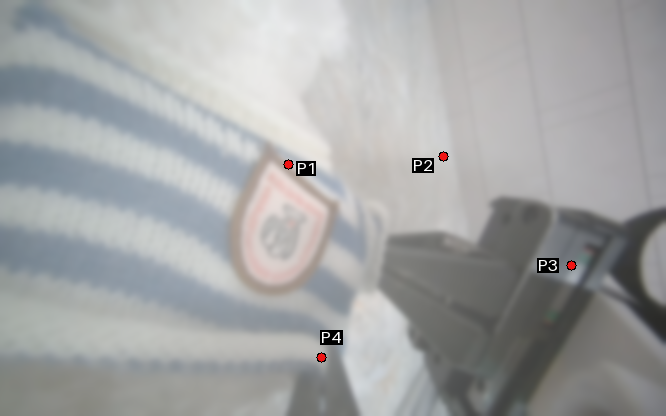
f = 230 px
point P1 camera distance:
0.08 m
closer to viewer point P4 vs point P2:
point P4
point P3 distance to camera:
0.08 m
